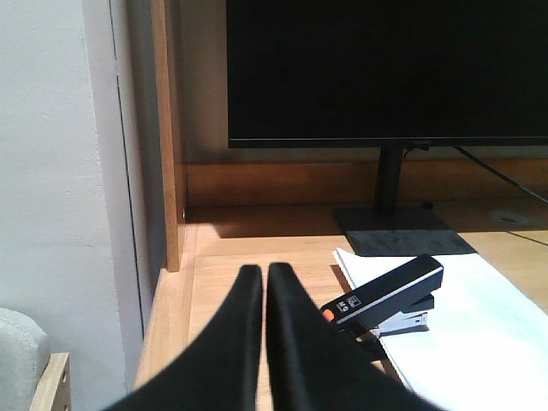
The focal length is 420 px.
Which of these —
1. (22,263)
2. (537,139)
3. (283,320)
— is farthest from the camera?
(537,139)

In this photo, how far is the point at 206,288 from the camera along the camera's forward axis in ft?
1.636

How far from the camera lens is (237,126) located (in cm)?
55.0

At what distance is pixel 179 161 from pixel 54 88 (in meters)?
0.170

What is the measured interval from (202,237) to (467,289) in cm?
35.6

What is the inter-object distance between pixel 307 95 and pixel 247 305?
492 millimetres

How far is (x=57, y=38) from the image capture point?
44.1cm

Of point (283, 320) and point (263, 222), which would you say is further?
point (263, 222)

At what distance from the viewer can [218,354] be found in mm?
73

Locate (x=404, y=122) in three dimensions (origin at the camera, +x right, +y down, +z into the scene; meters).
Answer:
(0.195, -0.088, 0.575)

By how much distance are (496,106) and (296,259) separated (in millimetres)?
349

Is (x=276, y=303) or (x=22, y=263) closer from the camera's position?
(x=276, y=303)

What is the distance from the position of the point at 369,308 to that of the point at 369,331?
0.029 metres

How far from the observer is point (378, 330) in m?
0.412

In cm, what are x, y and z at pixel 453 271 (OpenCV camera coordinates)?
(23.8, 10.6, 52.5)

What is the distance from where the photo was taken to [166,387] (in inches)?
2.45

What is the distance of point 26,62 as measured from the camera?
44.5cm

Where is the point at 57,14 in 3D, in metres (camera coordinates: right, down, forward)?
(-0.207, -0.175, 0.433)

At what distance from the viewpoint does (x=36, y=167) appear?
0.483 metres

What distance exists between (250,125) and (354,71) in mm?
153

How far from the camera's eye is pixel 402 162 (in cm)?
75.8

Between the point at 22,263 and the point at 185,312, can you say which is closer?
the point at 185,312

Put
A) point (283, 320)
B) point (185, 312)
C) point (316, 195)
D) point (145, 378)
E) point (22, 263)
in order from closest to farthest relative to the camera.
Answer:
point (283, 320) → point (145, 378) → point (185, 312) → point (22, 263) → point (316, 195)
